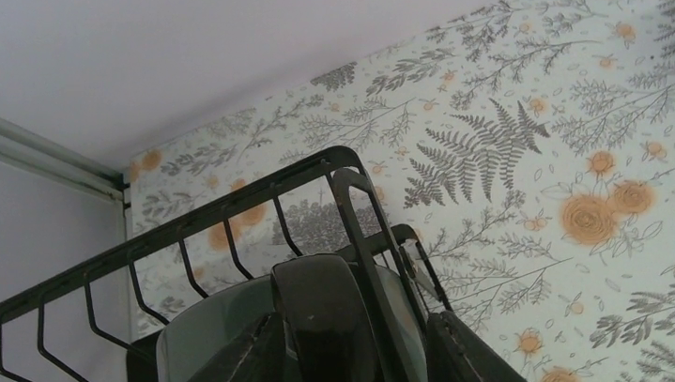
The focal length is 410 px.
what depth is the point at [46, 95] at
41.8cm

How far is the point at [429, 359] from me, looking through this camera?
6.7cm

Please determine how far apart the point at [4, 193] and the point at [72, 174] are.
7.9cm

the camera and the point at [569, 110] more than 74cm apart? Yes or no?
no

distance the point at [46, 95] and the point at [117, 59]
8.9cm

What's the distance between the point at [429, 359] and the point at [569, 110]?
39.7cm

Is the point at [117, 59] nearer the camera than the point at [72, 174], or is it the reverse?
the point at [117, 59]

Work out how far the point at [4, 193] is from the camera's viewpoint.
43.0cm

